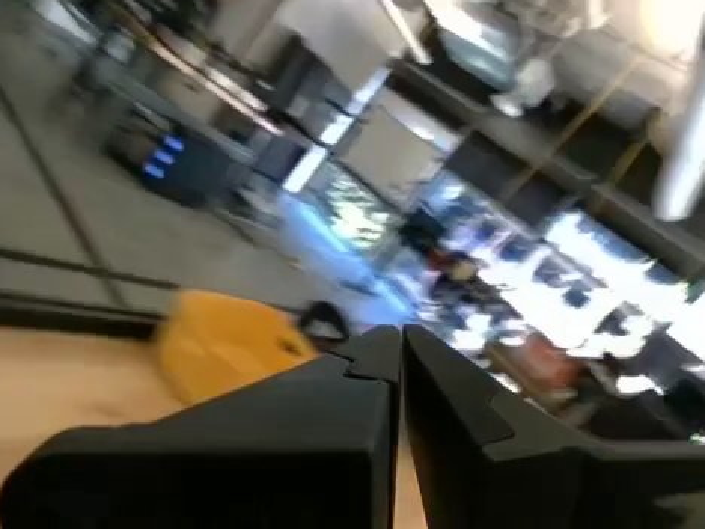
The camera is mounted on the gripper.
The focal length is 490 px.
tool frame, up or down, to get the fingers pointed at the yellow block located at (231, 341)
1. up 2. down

2. down

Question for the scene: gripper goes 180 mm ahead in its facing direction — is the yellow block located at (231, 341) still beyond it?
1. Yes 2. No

1. Yes

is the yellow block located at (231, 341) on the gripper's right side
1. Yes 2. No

2. No

